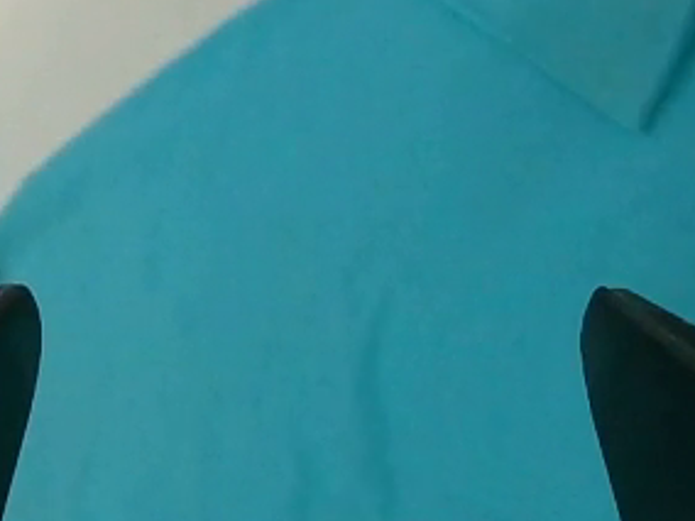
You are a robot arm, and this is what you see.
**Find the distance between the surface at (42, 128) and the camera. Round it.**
It's roughly 0.46 m from the lens.

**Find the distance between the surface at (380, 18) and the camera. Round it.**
It's roughly 0.34 m from the lens.

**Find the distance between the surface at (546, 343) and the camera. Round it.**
It's roughly 0.30 m from the lens.

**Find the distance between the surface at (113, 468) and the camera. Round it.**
It's roughly 0.41 m from the lens.

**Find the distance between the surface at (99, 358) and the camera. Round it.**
It's roughly 0.42 m from the lens.

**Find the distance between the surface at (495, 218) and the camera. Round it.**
It's roughly 0.31 m from the lens.

